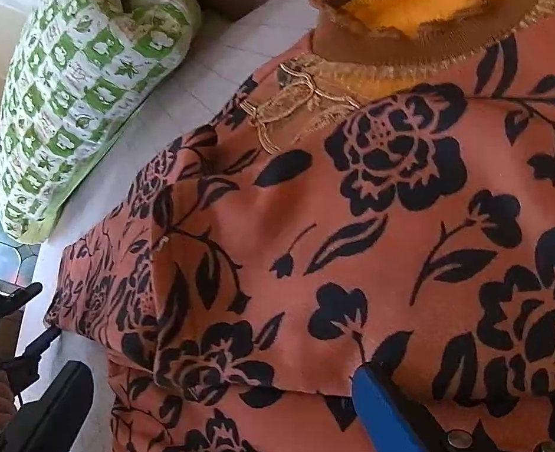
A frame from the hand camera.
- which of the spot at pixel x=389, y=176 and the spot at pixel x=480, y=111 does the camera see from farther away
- The spot at pixel x=389, y=176.
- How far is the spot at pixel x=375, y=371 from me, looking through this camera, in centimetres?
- 10.2 cm.
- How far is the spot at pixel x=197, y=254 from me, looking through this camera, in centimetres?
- 20.4 cm.
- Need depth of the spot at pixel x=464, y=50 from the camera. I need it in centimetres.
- 14.7 cm.
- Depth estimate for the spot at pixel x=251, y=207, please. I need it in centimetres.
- 19.2 cm.
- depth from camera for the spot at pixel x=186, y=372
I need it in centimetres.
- 17.9 cm.
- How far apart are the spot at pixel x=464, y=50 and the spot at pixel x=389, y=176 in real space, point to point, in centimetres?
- 8.0 cm.
